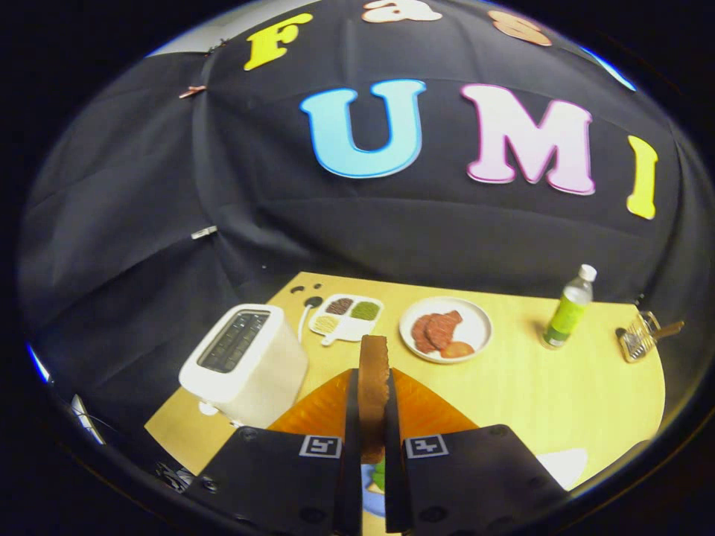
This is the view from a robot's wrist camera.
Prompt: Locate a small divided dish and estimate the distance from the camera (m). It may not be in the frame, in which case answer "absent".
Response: 346,318, 0.565 m

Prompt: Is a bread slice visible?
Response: Yes.

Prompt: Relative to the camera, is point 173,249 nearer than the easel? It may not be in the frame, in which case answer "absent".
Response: absent

